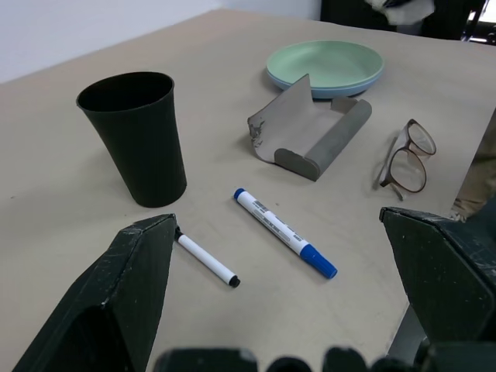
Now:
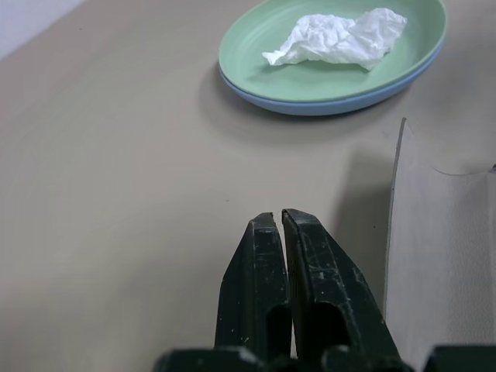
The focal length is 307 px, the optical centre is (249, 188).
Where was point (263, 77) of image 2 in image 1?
[287, 76]
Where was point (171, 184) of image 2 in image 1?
[227, 105]
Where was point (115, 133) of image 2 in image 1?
[202, 82]
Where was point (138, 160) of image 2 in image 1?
[212, 94]
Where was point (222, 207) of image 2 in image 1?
[250, 116]
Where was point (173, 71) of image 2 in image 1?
[240, 65]
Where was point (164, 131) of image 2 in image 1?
[229, 87]
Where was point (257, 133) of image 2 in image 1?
[275, 96]
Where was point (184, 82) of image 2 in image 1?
[245, 70]
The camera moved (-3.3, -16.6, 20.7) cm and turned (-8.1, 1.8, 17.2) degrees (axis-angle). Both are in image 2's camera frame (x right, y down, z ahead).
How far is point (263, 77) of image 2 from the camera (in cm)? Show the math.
In image 1: (287, 76)
Lens distortion: small
Without the rotation = (287, 76) rotated by (8.1, -1.8, -17.2) degrees = (236, 19)
Shift in y = 19 - 77 = -58 px
Pixels from centre = 19 - 188 = -169 px
Depth = (focal length * move down - pixels from centre * move ahead) / shift = (307 * (-16.6) - (-169) * 20.7) / (-58) = (-5096.2 - (-3498.3)) / (-58) = -1597.9 / (-58) = 27.6 cm
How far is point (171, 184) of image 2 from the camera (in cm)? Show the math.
In image 1: (227, 105)
Lens distortion: small
Without the rotation = (227, 105) rotated by (8.1, -1.8, -17.2) degrees = (185, 69)
Shift in y = 69 - 184 = -115 px
Pixels from centre = 69 - 188 = -119 px
Depth = (focal length * move down - pixels from centre * move ahead) / shift = (307 * (-16.6) - (-119) * 20.7) / (-115) = (-5096.2 - (-2463.3)) / (-115) = -2632.9 / (-115) = 22.9 cm
